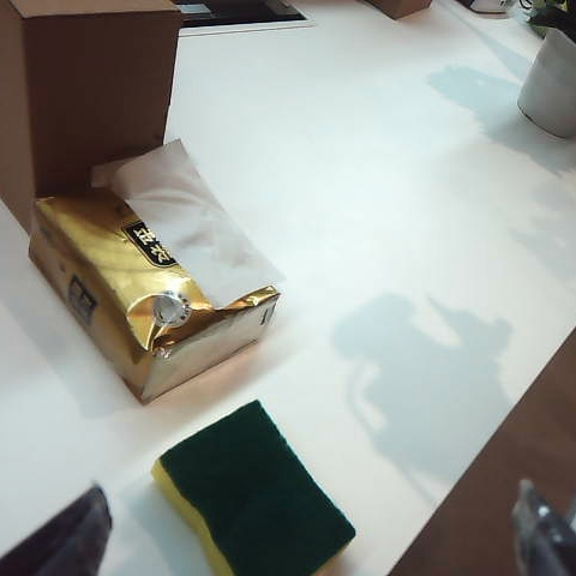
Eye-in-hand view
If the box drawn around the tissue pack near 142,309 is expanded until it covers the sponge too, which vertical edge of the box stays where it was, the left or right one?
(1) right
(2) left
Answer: 2
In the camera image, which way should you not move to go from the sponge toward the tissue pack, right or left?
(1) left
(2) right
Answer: 2
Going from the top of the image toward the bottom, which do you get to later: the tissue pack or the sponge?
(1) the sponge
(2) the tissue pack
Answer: 1
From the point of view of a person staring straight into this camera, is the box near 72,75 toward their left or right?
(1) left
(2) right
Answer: 2
